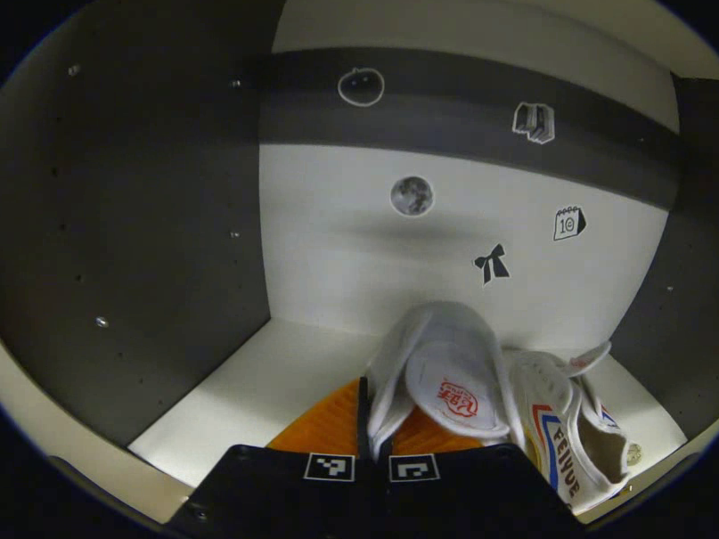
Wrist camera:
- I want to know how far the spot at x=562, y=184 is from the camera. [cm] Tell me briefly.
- About 20.4 cm.
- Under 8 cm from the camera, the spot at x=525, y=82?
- no
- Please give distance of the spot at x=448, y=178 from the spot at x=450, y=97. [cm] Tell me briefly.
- About 8.4 cm.
